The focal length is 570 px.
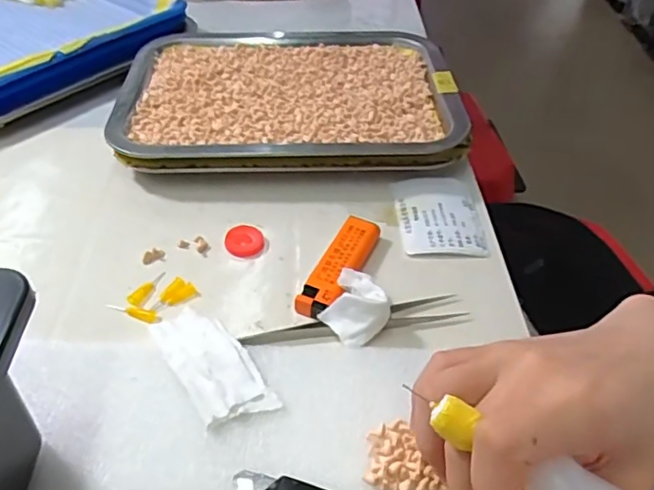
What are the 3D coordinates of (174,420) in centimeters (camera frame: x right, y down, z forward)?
(-7.4, 8.5, 27.2)

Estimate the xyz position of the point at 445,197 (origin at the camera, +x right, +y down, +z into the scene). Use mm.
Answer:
(83, -34, 404)

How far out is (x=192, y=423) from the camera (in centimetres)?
27.1

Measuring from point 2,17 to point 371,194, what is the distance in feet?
1.395

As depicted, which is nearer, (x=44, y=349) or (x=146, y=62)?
(x=44, y=349)

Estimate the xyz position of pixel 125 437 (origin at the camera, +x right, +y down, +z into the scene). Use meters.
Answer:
(-0.095, 0.091, 0.266)

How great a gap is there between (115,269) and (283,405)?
146mm

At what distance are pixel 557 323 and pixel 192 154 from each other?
17.55 inches

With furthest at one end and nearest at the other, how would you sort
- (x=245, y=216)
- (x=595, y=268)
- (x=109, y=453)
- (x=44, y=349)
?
(x=595, y=268)
(x=245, y=216)
(x=44, y=349)
(x=109, y=453)

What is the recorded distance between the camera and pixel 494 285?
1.157 feet

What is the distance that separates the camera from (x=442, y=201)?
0.401 metres

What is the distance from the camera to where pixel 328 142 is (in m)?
0.404

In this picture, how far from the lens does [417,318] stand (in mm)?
330

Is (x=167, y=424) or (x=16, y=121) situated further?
(x=16, y=121)

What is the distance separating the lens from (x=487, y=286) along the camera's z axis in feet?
1.155

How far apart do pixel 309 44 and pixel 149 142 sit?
0.194m

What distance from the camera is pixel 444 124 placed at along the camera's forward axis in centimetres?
42.6

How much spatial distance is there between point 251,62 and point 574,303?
0.428 metres

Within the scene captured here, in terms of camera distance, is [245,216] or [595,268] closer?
[245,216]

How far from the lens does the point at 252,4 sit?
649 millimetres

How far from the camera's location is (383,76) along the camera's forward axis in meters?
0.477

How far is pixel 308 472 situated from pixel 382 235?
6.71 inches

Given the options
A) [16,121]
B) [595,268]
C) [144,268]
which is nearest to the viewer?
[144,268]
